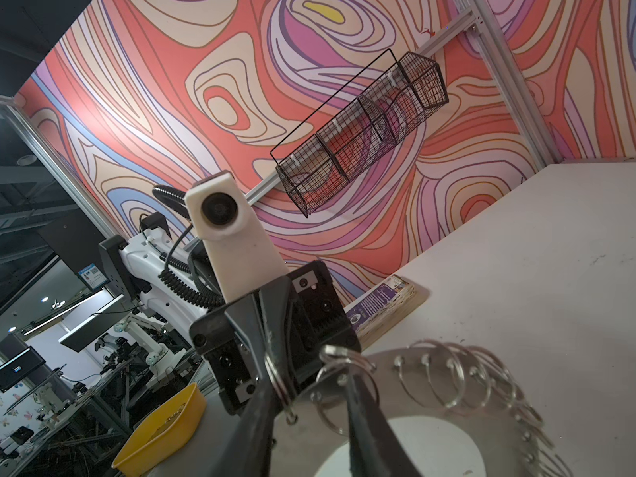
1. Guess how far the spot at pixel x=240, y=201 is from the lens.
17.0 cm
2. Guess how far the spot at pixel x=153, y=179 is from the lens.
68.4 cm
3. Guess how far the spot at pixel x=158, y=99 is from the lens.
63.9 cm
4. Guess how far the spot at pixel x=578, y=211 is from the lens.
47.2 cm
